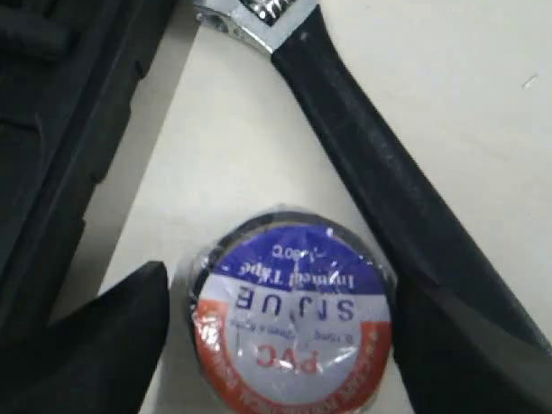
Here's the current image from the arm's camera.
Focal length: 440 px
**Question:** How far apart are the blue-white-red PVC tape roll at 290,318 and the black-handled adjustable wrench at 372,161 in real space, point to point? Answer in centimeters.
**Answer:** About 5.4cm.

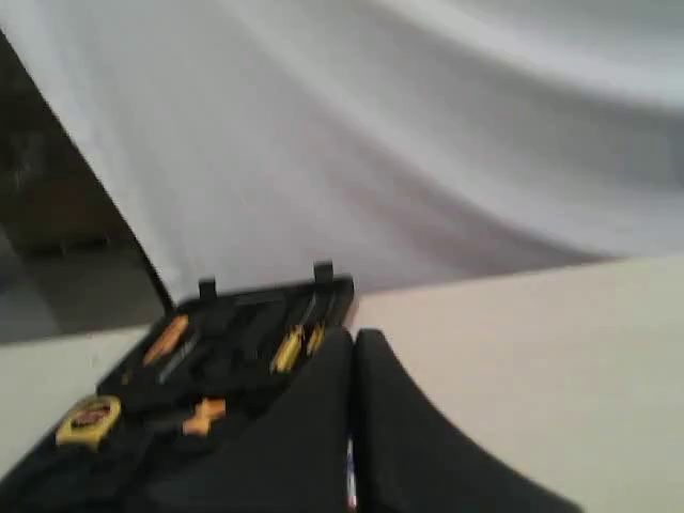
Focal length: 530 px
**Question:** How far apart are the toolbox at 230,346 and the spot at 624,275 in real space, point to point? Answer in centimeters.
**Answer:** About 43.6cm.

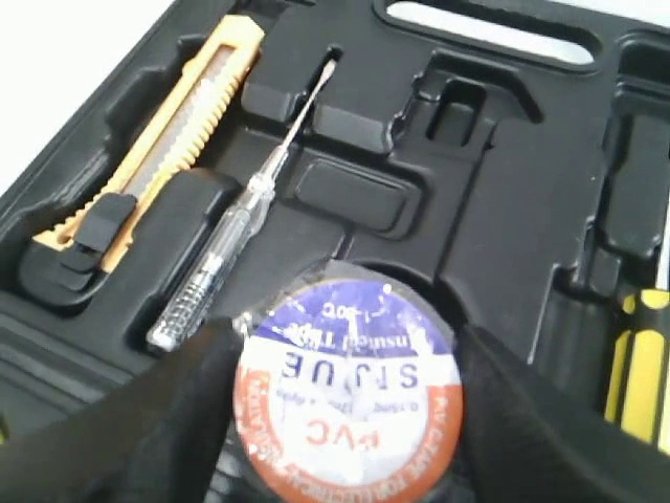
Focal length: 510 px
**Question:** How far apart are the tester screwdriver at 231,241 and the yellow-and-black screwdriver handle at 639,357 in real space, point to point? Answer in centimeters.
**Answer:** About 13.5cm.

